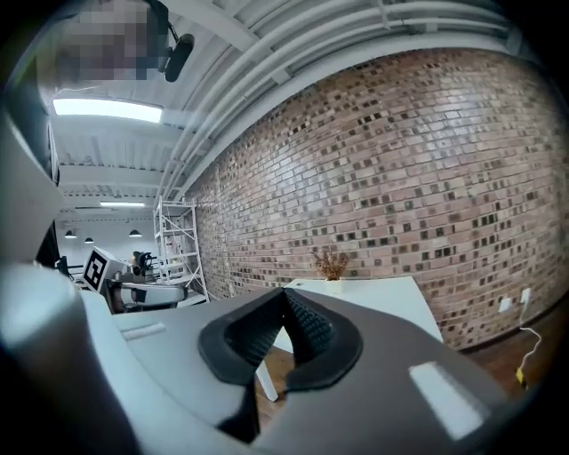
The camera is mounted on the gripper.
Give me the depth of pixel column 359, row 113. In metres, please.
=> Approximately 0.705 m.
From the camera, how far is pixel column 375, row 200? In metres, please.
=> Approximately 0.710 m.
closest to cam between pixel column 256, row 169 and pixel column 371, row 299?
=> Pixel column 371, row 299.
What's the z-distance of pixel column 287, row 204 from the camera? In metres, please.
=> Approximately 1.070 m.
